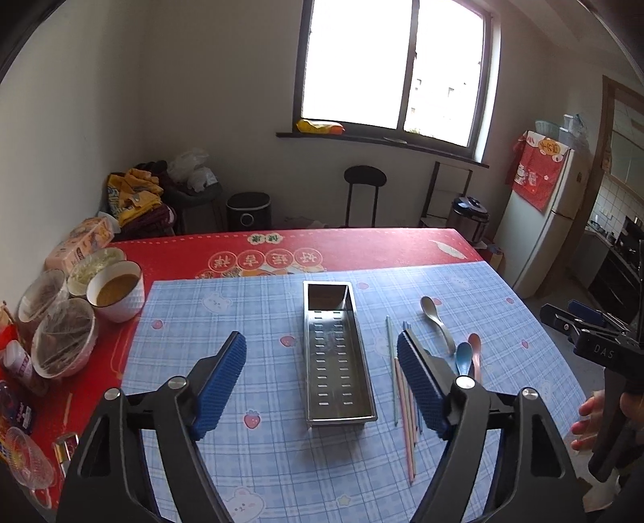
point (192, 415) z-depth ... 62 mm
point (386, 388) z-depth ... 364 mm
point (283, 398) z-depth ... 339 mm
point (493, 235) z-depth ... 1870 mm
